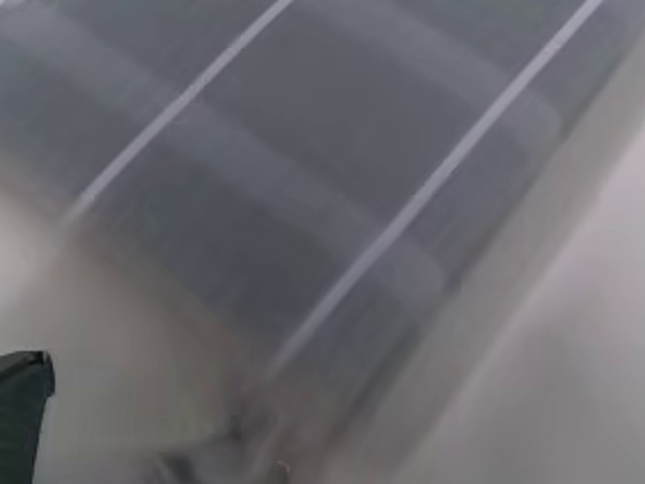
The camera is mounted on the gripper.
Q: How far away from the viewer does the surface at [625, 228] sit?
1) 463 mm
2) 272 mm
3) 786 mm
4) 160 mm
A: 4) 160 mm
Q: The pouch at [249, 51] is how far from the camera?
1) 165 mm
2) 569 mm
3) 307 mm
4) 1058 mm
A: 1) 165 mm
Q: depth of the surface at [446, 232]
1) 136 mm
2) 267 mm
A: 1) 136 mm
Q: I need the actual distance from the pouch at [249, 51] to the surface at [207, 159], not the on-screen one.
1) 33 mm
2) 18 mm
A: 1) 33 mm
